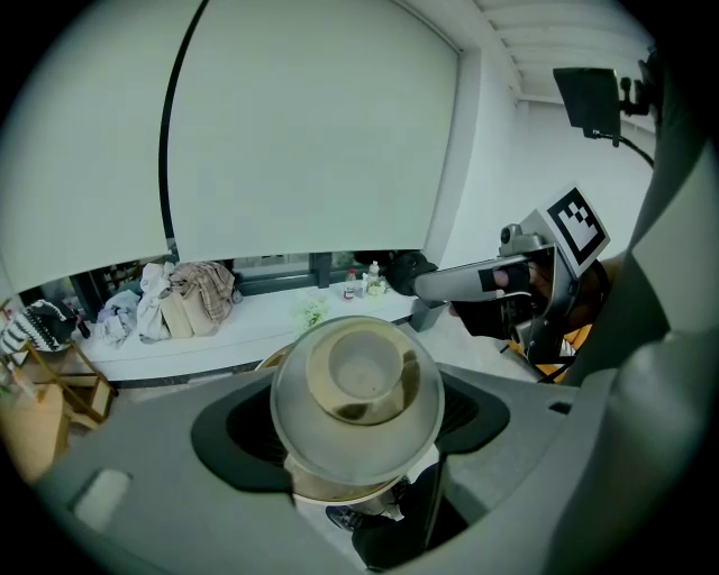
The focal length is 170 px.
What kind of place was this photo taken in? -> It was taken indoors, in a white-walled room with large windows covered by blinds.
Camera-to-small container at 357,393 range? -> I'd estimate 3.0 inches.
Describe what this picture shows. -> A fisheye view from a gripper shows round, bowl-like items held between its dark jaws, with a second hand-held device at the right and a long white ledge with clothes and bottles on it behind.
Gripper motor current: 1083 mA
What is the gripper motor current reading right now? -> The gripper motor current is 1083 mA.
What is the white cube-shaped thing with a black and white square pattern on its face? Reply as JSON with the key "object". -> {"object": "fiducial marker"}
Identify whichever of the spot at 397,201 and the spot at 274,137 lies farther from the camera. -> Looks like the spot at 397,201.
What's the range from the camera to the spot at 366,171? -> I'd say 35.4 inches.
